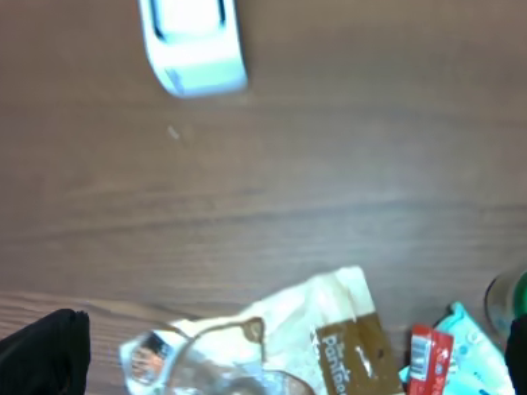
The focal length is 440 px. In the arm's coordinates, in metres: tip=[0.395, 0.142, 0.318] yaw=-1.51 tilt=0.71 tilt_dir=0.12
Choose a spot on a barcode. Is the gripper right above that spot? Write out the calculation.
Barcode: pixel (419, 353)
Where the gripper would land: (319, 310)
Offset right in the picture ≈ 0.083 m
Offset up in the picture ≈ -0.033 m
Picture right, in the arm's axes = (cos(yaw), sin(yaw)) = (cos(-1.51), sin(-1.51)) = (0.061, -0.998)
Picture up, in the arm's axes = (-sin(yaw), cos(yaw)) = (0.998, 0.061)
Move = offset right · picture right + offset up · picture up = 0.083 · (0.061, -0.998) + (-0.033) · (0.998, 0.061) = (-0.028, -0.085) m
New position = tip + move = (0.395, 0.142) + (-0.028, -0.085) = (0.367, 0.057) m
Length of the move = √((-0.028)² + (-0.085)²) = 0.089 m
Lined up (within 0.02 m)? 0.089 ≥ 0.02, so no
